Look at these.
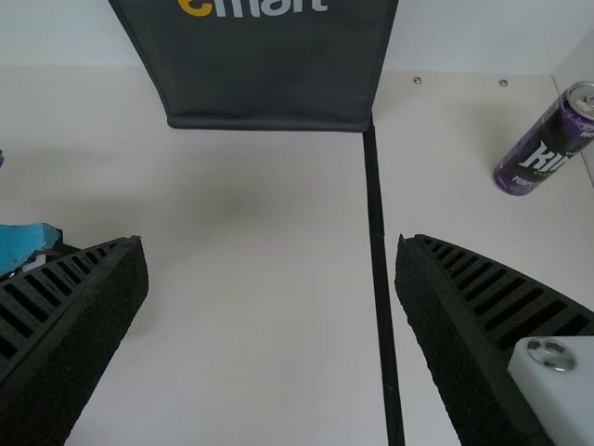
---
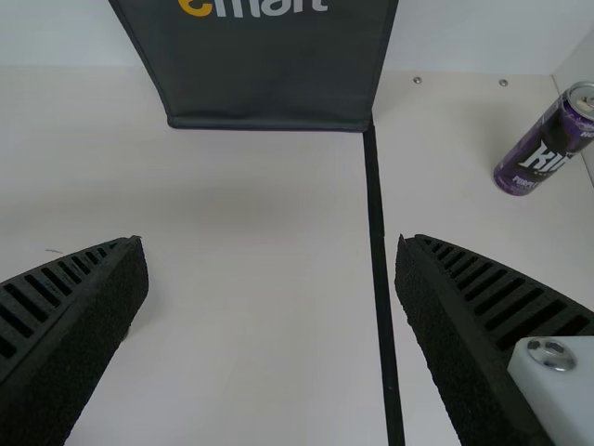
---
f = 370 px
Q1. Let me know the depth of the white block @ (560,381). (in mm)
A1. 57

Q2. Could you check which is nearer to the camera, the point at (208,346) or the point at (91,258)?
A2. point at (91,258)

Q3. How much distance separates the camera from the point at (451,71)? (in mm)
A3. 599

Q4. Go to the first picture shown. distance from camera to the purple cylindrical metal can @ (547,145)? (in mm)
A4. 411

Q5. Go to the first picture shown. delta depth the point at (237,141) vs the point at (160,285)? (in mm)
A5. 91

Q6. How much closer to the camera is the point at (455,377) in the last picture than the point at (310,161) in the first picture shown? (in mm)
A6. 442

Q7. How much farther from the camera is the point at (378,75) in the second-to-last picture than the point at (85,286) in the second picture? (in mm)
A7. 370

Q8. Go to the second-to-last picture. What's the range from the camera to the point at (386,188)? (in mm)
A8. 501

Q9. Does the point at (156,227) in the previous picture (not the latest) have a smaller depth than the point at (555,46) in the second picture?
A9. Yep

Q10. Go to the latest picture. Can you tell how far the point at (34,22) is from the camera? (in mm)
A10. 523

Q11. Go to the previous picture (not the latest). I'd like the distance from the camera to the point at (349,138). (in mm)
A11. 536

